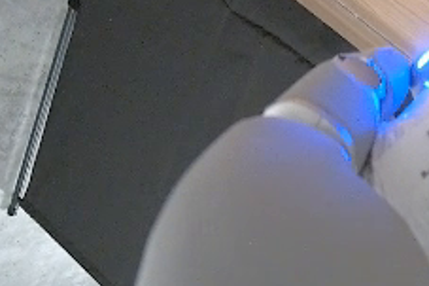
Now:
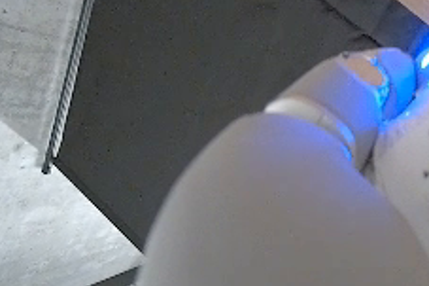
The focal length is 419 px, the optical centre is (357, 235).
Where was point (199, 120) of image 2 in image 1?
[173, 163]
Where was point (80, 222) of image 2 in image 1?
[46, 263]
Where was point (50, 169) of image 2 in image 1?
[16, 210]
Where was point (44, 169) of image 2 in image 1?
[10, 211]
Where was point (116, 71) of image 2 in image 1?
[88, 114]
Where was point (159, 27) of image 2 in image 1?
[134, 73]
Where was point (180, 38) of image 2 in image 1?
[155, 84]
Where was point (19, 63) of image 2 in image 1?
out of view
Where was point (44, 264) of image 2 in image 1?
out of view
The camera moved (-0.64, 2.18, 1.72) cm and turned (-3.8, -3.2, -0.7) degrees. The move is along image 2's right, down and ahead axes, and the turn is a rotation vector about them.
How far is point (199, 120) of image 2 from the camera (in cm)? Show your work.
Same point in image 1: (173, 163)
Lens distortion: small, but non-square pixels can throw off triangulation
Depth ≈ 100.2 cm
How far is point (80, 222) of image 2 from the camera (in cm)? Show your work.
Same point in image 1: (46, 263)
Lens distortion: small
Corrected for the turn = (46, 263) rotated by (3.8, 3.2, 0.7) degrees = (81, 231)
Disparity in y = 231 − 222 = 9 px, too small to triangulate
Depth ≈ 156.2 cm
